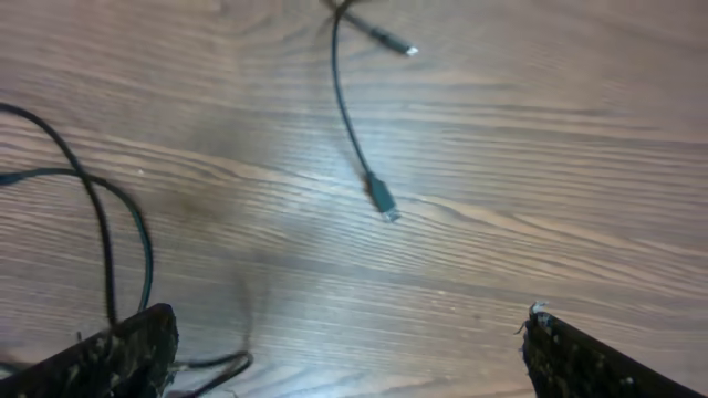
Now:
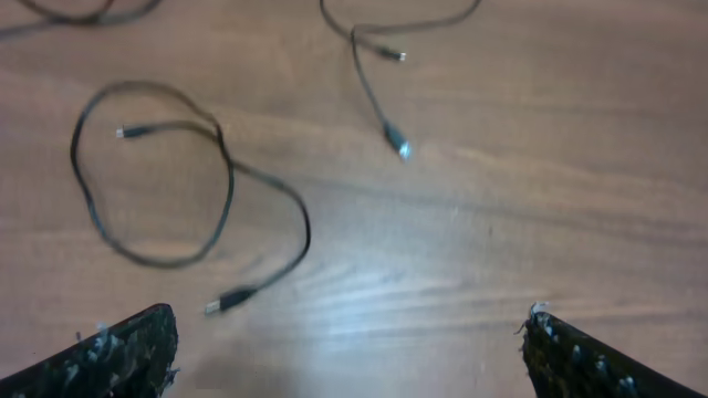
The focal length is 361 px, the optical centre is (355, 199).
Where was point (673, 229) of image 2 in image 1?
[687, 308]
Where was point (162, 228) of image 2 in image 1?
[57, 324]
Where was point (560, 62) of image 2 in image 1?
[635, 60]
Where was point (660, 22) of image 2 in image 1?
out of view
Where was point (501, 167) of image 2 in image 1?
[512, 231]
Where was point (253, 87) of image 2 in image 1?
[175, 100]
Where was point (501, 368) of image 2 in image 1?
out of view
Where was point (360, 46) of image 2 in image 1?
[346, 25]
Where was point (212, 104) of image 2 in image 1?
[112, 130]
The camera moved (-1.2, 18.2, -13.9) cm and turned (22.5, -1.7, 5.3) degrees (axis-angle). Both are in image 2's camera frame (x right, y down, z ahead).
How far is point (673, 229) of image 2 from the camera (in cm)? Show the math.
Same point in image 1: (687, 308)
Lens distortion: small
Without the rotation = (687, 308) rotated by (-22.5, 1.7, -5.3) degrees = (802, 457)
Shift in y = 457 - 229 = 228 px
Pixels from centre = 457 - 199 = 258 px
Depth = (focal length * move down - pixels from centre * move ahead) / shift = (361 * 18.2 - 258 * (-13.9)) / 228 = (6570.2 - (-3586.2)) / 228 = 10156.4 / 228 = 44.5 cm
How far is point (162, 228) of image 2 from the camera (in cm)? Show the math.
Same point in image 1: (57, 324)
Lens distortion: small
Without the rotation = (57, 324) rotated by (-22.5, 1.7, -5.3) degrees = (18, 550)
Shift in y = 550 - 228 = 322 px
Pixels from centre = 550 - 199 = 351 px
Depth = (focal length * move down - pixels from centre * move ahead) / shift = (361 * 18.2 - 351 * (-13.9)) / 322 = (6570.2 - (-4878.9)) / 322 = 11449.1 / 322 = 35.6 cm
